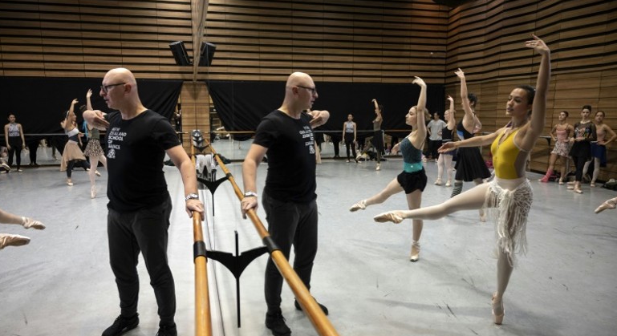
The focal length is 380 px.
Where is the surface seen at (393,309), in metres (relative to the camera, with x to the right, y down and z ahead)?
(0.62, 1.03, 2.77)

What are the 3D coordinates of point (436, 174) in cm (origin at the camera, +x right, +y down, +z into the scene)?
(310, 15, 913)

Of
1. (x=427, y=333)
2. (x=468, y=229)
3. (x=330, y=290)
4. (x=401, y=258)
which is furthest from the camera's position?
(x=468, y=229)

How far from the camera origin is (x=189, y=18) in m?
11.2

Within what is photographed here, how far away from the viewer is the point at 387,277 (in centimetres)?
333

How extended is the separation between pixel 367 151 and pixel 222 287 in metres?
8.88

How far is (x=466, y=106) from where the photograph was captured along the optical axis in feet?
12.6

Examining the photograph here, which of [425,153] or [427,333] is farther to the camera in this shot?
[425,153]

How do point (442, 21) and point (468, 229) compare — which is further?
point (442, 21)

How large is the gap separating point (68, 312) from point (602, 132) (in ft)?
29.2

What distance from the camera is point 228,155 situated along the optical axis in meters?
5.36

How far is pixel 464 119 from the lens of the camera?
4.40 m

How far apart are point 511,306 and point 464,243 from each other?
144cm

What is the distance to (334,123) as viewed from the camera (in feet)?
40.0

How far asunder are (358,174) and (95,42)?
839cm

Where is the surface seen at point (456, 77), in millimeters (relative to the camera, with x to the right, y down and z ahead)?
(4829, -2964, 12382)

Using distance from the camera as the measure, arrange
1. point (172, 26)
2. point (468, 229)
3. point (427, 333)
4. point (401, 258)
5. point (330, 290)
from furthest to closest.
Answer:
point (172, 26) > point (468, 229) > point (401, 258) > point (330, 290) > point (427, 333)

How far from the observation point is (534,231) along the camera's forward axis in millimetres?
4640

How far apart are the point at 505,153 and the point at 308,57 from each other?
9.88m

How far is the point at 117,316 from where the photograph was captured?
2693mm

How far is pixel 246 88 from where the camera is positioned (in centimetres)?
1114

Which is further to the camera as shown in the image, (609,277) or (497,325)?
(609,277)

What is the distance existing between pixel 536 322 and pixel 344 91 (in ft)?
33.4
